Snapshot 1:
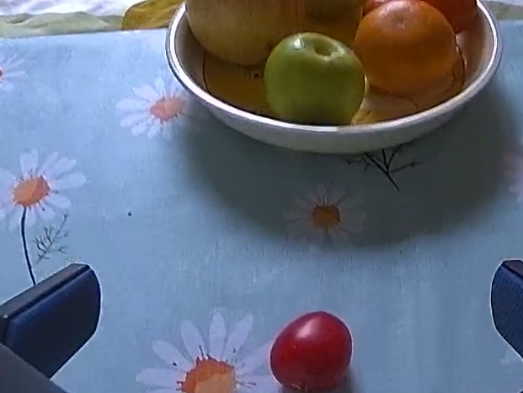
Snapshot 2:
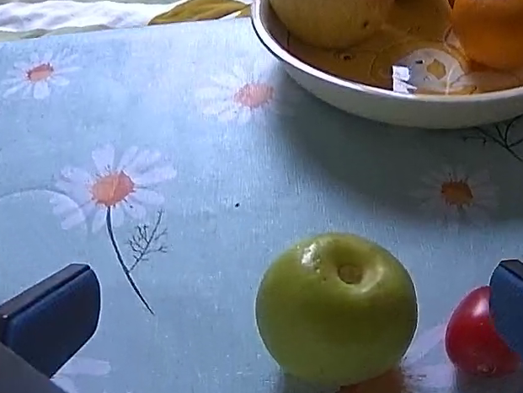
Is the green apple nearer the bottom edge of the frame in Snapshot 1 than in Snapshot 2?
No

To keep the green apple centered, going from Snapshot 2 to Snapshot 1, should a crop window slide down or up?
Up

